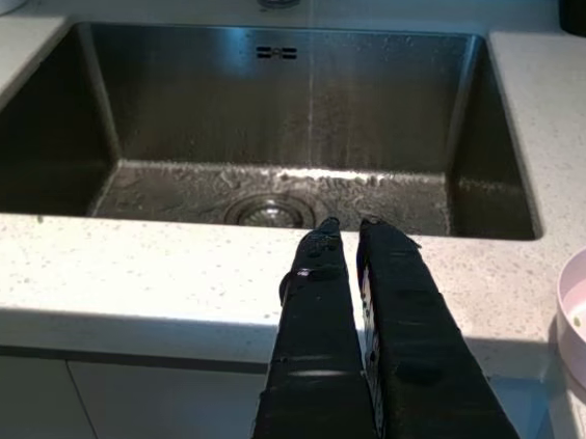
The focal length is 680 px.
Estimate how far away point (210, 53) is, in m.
0.831
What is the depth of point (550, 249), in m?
0.491
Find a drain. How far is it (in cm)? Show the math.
Pixel: (270, 209)
Opposite edges: (229, 208), (313, 212)
Size in pixels = sqrt((313 - 229)^2 + (212 - 208)^2) = 84 px
Actual size ≈ 10.9 cm
Distance from the camera = focal length * actual size / size in pixels = 680 * 10.9 / 84 = 88.2 cm
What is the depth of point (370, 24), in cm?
80.0
